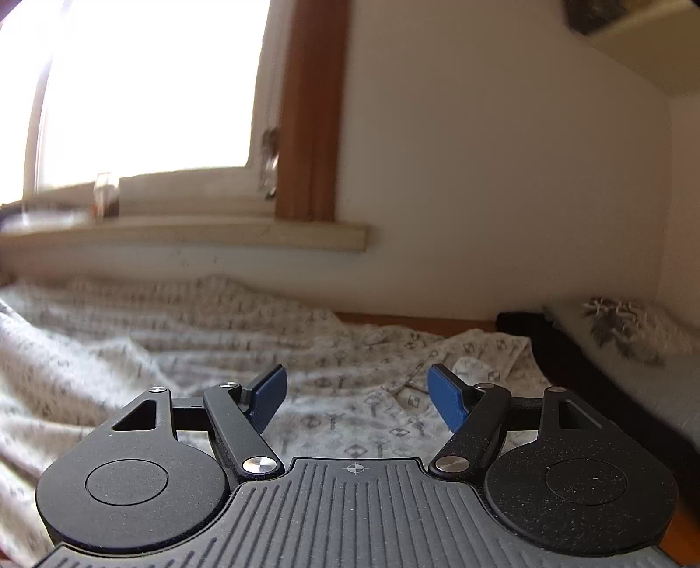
The point at (486, 433) and the point at (467, 221): which one is nearer to the camera? Tell me briefly.
Answer:
The point at (486, 433) is closest.
Give me the range from the camera to the grey printed cloth at (621, 332). Tell me briefly.
Answer:
Estimated at 29.6 centimetres.
Which object has the greater depth, the point at (255, 321) or the point at (482, 306)? Tell me briefly.
Answer:
The point at (482, 306) is more distant.
Which is further off, the point at (382, 386) or the point at (357, 296)? Tell me briefly.
Answer:
The point at (357, 296) is the farther one.
From where this photo was taken, how far away is the point at (635, 333)? Tell me briefly.
Answer:
Around 29.0 centimetres.
How far does the point at (382, 386) sit from the grey printed cloth at (621, 332)? Tell me briefly.
Answer:
I'd say 30.3 centimetres.
